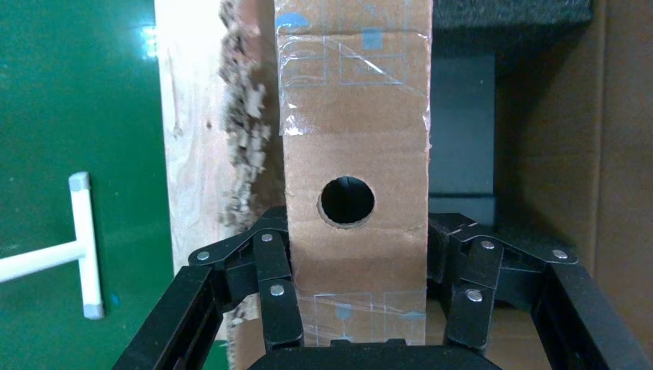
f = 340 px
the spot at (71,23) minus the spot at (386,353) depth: 30.2 cm.
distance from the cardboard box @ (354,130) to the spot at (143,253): 40.0 cm.
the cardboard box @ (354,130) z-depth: 11.4 cm.
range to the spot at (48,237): 43.1 cm.
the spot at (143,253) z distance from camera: 41.8 cm.
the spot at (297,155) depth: 11.6 cm.
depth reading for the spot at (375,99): 11.2 cm.
